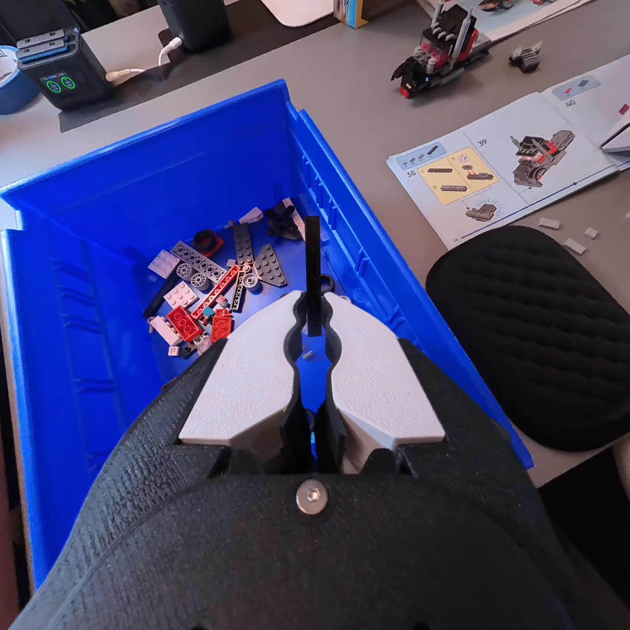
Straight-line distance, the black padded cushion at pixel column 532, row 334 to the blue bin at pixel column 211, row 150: 295 millimetres.
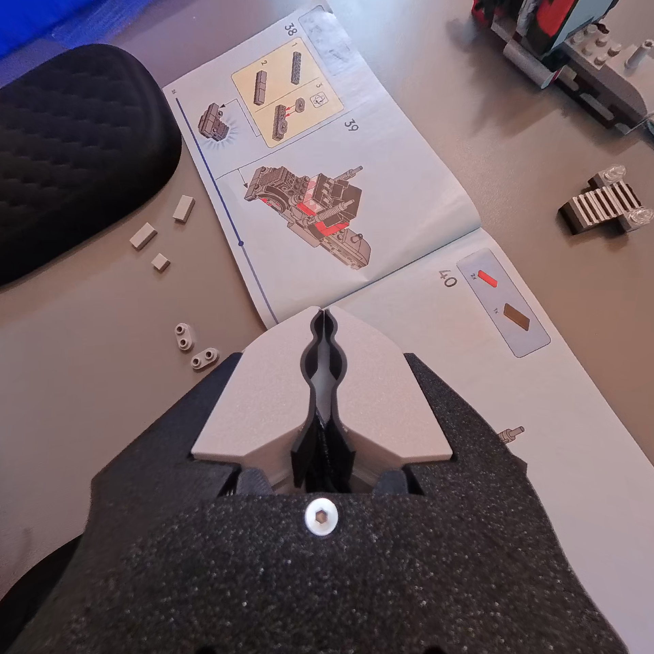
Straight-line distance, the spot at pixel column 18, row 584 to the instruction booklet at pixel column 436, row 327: 237 millimetres.
